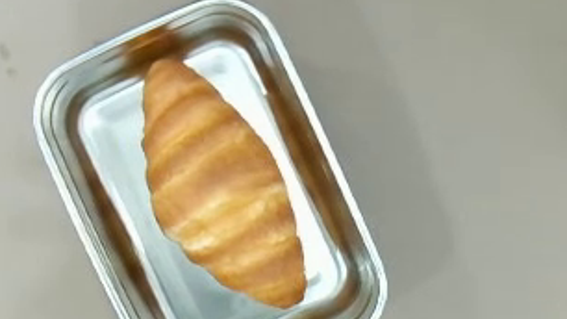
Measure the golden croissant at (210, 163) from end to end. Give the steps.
Real size ≈ 12.1 cm
Edges: (185, 67), (244, 291)
Size in the image = √((244 − 185)² + (291 − 67)²) = 232 px
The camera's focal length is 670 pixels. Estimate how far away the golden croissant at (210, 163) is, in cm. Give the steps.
Depth = focal length × real size / size in the image = 670 × 12.1 / 232 = 34.9 cm
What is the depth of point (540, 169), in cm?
39.0
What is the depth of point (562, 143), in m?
0.391
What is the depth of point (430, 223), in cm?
38.6
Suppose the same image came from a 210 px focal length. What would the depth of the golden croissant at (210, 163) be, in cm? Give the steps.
Depth = focal length × real size / size in the image = 210 × 12.1 / 232 = 11.0 cm
